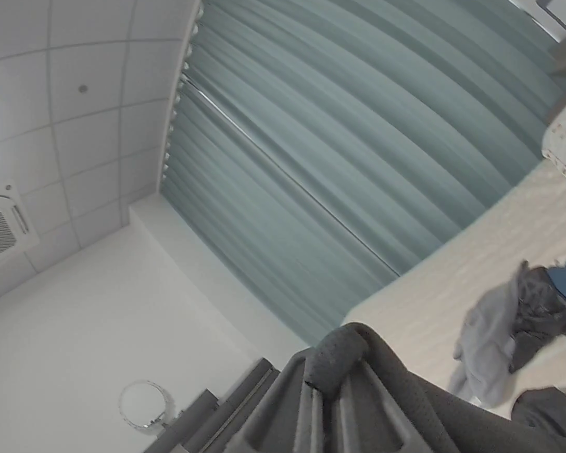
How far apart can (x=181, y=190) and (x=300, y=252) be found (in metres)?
1.665

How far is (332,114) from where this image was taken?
1.593 m

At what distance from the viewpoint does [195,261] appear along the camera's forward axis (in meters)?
3.087

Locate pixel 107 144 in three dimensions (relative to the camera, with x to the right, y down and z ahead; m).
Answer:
(-1.662, -0.733, 2.241)

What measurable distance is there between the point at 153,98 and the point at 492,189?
2789 mm

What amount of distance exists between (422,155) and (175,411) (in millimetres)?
3146

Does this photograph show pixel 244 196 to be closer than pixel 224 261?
Yes

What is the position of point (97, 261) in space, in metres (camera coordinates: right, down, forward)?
(-2.244, 0.431, 2.938)

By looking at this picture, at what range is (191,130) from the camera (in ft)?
8.212

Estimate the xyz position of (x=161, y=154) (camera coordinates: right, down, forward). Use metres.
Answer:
(-1.415, -0.803, 2.947)

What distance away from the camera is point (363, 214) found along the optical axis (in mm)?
1791

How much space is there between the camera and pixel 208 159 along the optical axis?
8.278 feet

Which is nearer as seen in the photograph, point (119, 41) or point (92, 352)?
point (119, 41)

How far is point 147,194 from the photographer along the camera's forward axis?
327.4 centimetres

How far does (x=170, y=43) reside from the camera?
191.9 cm

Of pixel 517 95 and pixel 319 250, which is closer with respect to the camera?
pixel 517 95

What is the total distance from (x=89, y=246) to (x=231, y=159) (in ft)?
7.319

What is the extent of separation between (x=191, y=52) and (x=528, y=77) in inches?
98.03

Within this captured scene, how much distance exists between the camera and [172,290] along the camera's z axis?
305.8 cm

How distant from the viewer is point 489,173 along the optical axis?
118.2cm

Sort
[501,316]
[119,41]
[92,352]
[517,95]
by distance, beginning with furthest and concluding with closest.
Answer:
[92,352]
[119,41]
[517,95]
[501,316]

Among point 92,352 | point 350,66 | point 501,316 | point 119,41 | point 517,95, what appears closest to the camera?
point 501,316

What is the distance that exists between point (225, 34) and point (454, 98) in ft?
5.596
